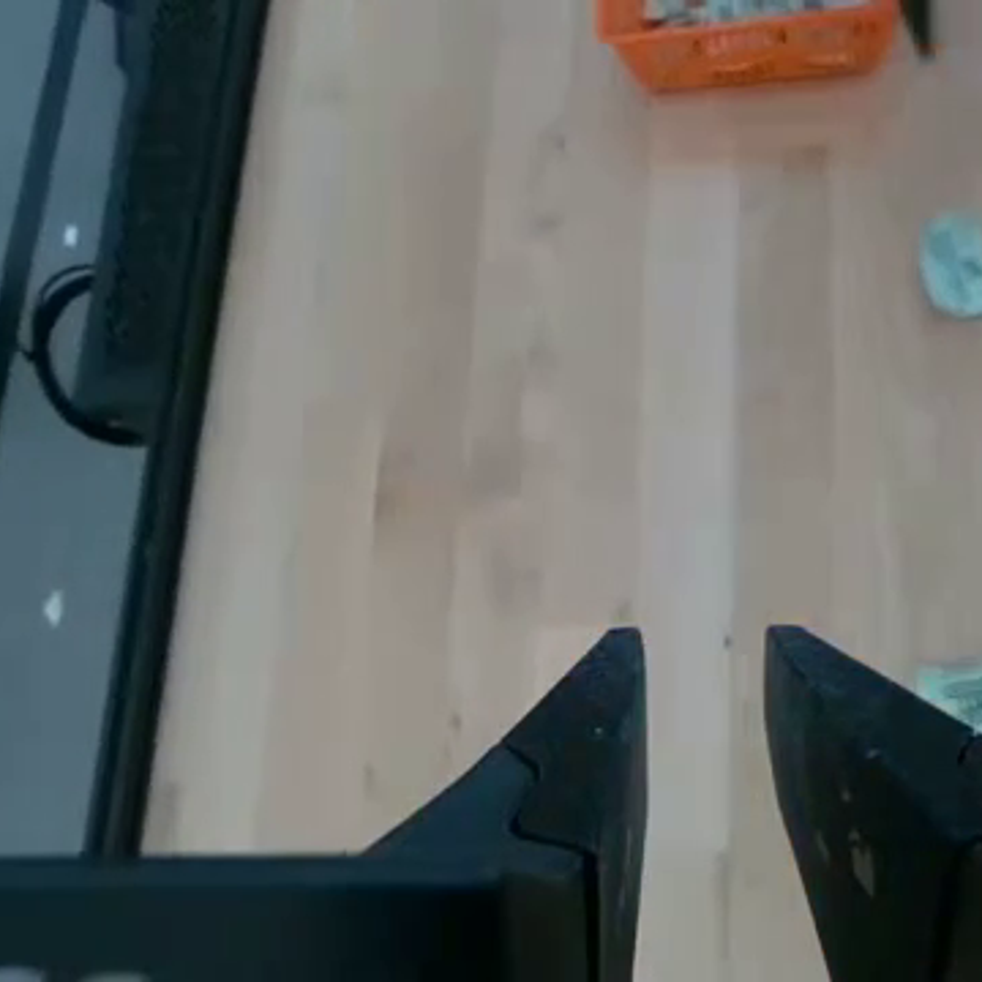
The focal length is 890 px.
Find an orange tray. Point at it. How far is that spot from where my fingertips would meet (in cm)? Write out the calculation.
Where the fingertips would meet: pixel (697, 652), depth: about 11.0 cm
Orange tray: pixel (822, 42), depth: about 43.6 cm
Ahead = object depth - fingertip depth = 43.6 - 11.0 = 32.6 cm
Right of the fingertips: about 9.3 cm
Down from the fingertips: about -24.5 cm
Straight-line distance = sqrt(ahead^2 + right^2 + down^2) = sqrt(32.6^2 + 9.3^2 + (-24.5)^2) = 41.8 cm
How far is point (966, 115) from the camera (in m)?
0.445
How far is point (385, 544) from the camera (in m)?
0.458
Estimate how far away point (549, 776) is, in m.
0.068
